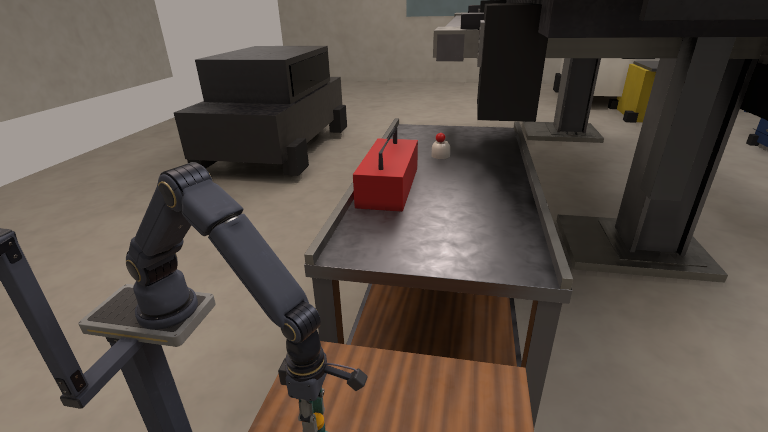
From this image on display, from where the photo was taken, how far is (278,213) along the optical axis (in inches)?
142.92

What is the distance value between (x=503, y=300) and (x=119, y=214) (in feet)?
11.131

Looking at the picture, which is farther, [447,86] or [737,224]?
[447,86]

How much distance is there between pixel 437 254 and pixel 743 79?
2.174m

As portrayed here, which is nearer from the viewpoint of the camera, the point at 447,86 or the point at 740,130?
the point at 740,130

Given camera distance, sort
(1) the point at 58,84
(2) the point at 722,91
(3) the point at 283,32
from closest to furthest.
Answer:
(2) the point at 722,91
(1) the point at 58,84
(3) the point at 283,32

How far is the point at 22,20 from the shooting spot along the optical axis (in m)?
6.943

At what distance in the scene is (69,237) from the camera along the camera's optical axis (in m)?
3.330

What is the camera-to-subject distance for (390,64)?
9119mm

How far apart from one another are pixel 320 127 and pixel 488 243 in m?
3.872

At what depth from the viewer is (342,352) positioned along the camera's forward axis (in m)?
1.198

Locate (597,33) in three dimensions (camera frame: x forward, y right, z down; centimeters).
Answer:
(168.2, 86.1, -73.6)

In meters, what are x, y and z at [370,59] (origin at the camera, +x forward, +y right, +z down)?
(9.152, -0.296, -3.433)

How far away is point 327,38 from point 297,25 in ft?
2.341

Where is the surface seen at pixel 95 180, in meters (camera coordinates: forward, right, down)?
(4.403, -3.045, -0.375)

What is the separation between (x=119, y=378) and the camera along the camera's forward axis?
206.3 cm

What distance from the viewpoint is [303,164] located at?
14.058 ft

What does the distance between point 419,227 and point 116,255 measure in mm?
2609

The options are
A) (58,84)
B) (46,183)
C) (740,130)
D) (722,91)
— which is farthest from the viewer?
(58,84)

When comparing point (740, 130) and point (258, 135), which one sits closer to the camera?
point (258, 135)

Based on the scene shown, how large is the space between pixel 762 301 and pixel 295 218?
10.553 ft

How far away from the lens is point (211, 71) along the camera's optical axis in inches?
164.57

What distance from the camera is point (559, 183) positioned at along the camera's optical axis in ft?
13.389
